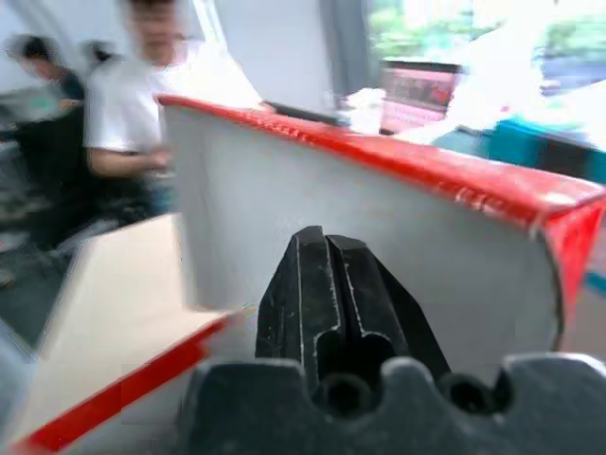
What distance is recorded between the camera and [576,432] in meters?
0.041

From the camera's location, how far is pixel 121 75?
1.004 metres

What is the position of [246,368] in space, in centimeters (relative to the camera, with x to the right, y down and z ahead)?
(-0.7, 1.8, 4.9)

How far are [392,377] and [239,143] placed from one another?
14.3 centimetres

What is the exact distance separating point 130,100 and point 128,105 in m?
0.016

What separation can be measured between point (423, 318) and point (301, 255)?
0.088 ft

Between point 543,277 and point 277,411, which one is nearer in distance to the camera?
point 277,411

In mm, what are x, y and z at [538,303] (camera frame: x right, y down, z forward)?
(56, 18, 86)

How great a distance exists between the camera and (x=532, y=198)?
0.076 metres

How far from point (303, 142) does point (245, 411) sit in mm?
92

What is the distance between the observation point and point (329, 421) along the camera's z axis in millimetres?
44

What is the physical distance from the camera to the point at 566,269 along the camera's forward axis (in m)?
0.083

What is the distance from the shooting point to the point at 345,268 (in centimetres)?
7.5

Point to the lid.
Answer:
(426, 247)

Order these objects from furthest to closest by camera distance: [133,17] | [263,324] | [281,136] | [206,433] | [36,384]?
1. [133,17]
2. [36,384]
3. [281,136]
4. [263,324]
5. [206,433]

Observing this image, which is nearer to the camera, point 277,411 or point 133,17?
point 277,411

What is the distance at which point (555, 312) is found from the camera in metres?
0.085

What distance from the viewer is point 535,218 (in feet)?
0.241
